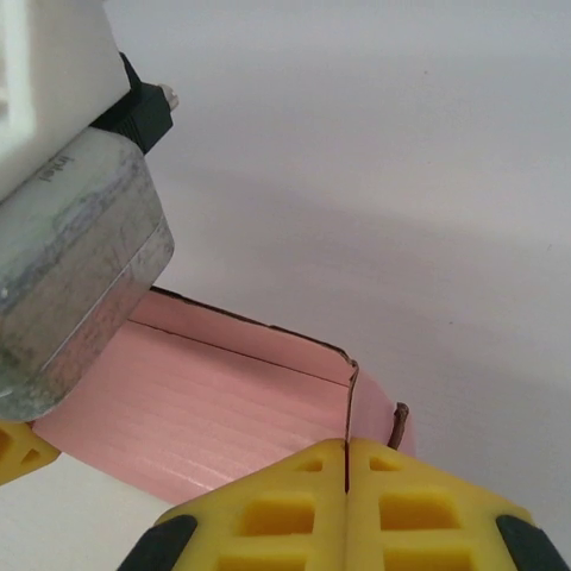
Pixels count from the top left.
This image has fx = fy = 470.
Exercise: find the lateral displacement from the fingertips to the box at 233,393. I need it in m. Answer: Around 0.030 m left.
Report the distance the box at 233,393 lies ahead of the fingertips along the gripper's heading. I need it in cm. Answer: 3.1 cm ahead.
